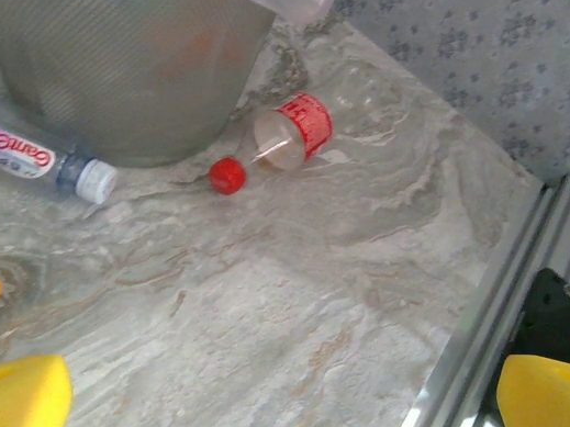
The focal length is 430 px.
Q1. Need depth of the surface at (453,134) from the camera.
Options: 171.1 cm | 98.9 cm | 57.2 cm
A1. 57.2 cm

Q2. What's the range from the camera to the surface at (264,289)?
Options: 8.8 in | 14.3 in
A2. 14.3 in

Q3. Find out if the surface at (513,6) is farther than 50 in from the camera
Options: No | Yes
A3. No

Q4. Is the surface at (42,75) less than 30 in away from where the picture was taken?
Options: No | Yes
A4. Yes

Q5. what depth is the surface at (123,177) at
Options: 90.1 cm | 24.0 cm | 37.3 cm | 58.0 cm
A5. 37.3 cm

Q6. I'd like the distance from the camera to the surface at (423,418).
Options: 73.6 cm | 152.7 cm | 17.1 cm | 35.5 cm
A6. 35.5 cm

